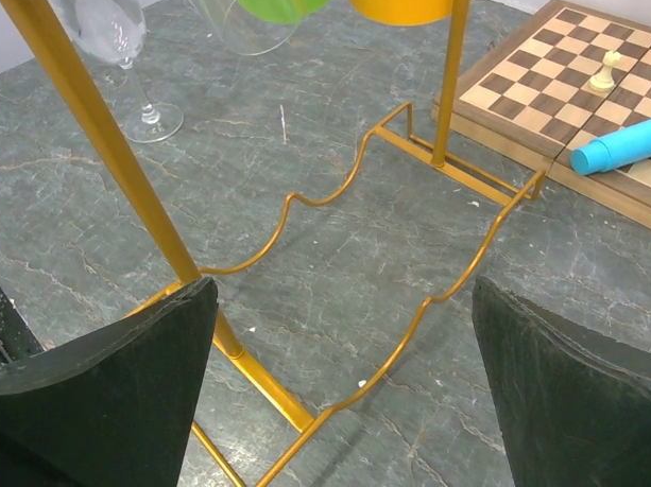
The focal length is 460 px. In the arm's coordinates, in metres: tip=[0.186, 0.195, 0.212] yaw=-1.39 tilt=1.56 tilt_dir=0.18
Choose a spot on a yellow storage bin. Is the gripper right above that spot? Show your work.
Yellow storage bin: pixel (400, 1)
Where the gripper would land: (359, 447)
Offset right in the image ≈ 0.035 m
Offset up in the image ≈ 0.217 m
Image right, in the arm's axes = (cos(yaw), sin(yaw)) = (cos(-1.39), sin(-1.39)) = (0.180, -0.984)
Image up, in the arm's axes = (-sin(yaw), cos(yaw)) = (0.984, 0.180)
Move = offset right × image right + offset up × image up = 0.035 × (0.180, -0.984) + 0.217 × (0.984, 0.180) = (0.220, 0.005) m
Target = tip + move = (0.186, 0.195) + (0.220, 0.005) = (0.406, 0.200) m
Length of the move = √(0.220² + 0.005²) = 0.220 m
Lined up (within 0.02 m)? 0.220 ≥ 0.02, so no
